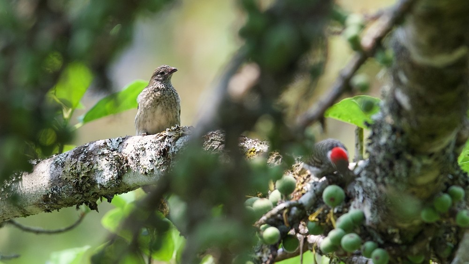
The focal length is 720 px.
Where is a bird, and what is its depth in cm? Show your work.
Position in the image: (158, 103)
Edges: (150, 134), (168, 66)
Size in the image = sqrt((168 - 150)**2 + (134 - 66)**2) = 70 px
Physical size ~ 13.5 cm
Depth = focal length * physical size / size in the image = 720 * 13.5 / 70 = 138.9 cm
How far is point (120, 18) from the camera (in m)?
0.55
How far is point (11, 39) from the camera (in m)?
0.56
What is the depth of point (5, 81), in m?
0.55
